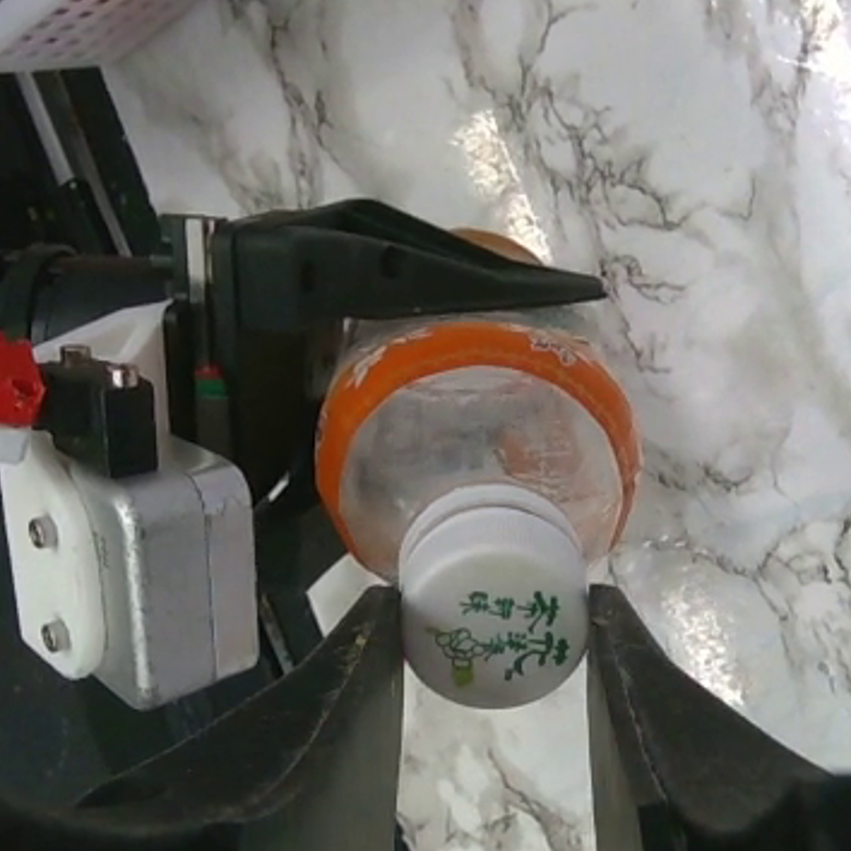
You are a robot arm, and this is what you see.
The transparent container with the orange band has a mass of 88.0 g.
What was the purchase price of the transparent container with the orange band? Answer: The photo cannot tell this.
what is distance of the white cap located at (491, 599) to the camera Answer: Approx. 0.14 m.
Could you estimate how far the orange bottle located at (472, 414) is from the camera? Answer: Approx. 0.18 m.
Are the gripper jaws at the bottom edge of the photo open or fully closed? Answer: Partly open, not fully closed.
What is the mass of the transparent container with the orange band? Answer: The container has a mass of 88.0 g.
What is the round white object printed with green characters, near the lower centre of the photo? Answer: A bottle cap.
